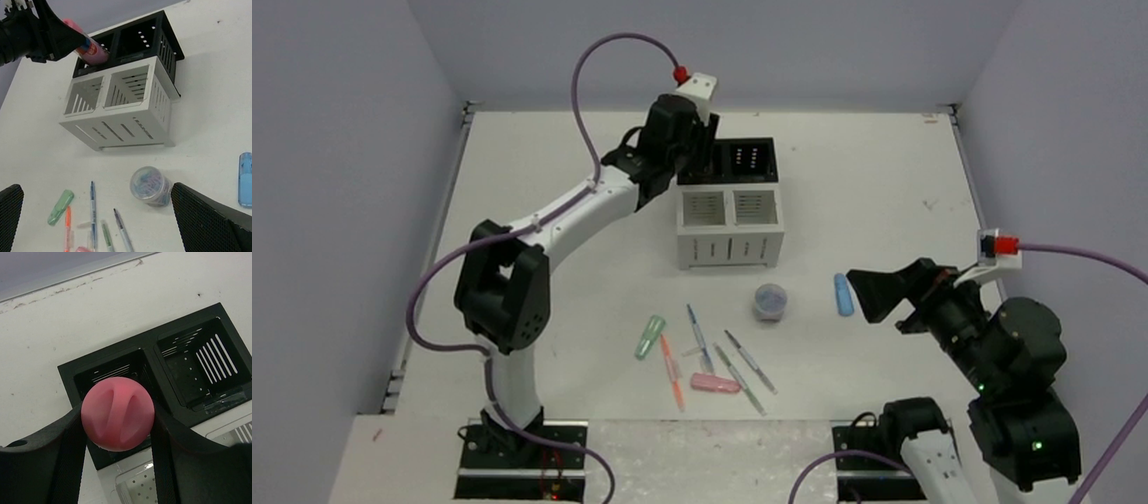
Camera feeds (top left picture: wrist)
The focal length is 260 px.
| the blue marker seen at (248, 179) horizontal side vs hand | right |
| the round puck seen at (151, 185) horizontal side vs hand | right |
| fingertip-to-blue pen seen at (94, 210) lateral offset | 0.9 cm to the left |
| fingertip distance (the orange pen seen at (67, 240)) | 41.1 cm |
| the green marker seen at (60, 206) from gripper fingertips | 43.1 cm |
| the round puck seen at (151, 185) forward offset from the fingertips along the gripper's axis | 14.0 cm |
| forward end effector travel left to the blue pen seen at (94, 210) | 15.4 cm |
